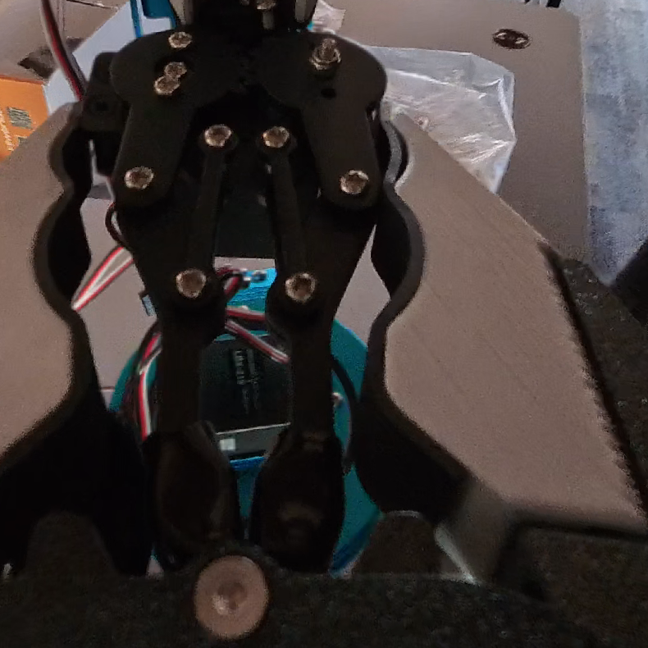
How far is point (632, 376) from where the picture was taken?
8.3cm

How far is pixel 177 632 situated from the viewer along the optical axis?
55 millimetres

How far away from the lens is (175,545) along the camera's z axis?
81 millimetres

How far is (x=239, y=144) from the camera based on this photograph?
114 millimetres

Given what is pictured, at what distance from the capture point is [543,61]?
0.594 m

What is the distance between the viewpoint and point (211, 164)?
106 millimetres

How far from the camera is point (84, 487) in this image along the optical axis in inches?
3.13

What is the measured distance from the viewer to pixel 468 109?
1.759 feet

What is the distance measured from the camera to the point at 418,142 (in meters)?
0.116
